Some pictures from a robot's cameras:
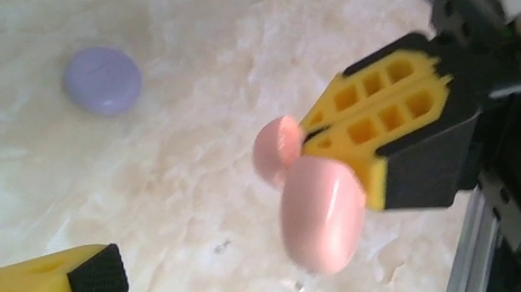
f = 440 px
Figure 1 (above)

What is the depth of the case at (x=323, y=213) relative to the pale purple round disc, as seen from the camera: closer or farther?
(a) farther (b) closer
(b)
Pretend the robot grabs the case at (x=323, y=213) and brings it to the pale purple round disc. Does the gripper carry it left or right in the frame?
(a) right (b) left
(b)
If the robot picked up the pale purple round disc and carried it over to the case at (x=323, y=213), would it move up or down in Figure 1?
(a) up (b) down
(b)
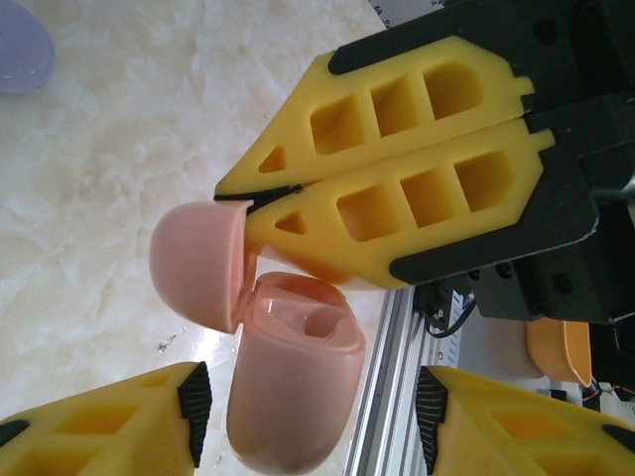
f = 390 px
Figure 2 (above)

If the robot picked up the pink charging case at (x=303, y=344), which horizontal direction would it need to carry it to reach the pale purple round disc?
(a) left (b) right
(a)
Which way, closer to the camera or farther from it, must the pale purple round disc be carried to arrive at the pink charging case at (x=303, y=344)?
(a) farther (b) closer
(b)
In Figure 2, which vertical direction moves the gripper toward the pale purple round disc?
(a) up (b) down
(a)
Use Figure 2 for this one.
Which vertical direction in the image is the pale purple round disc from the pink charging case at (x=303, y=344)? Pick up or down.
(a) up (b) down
(a)
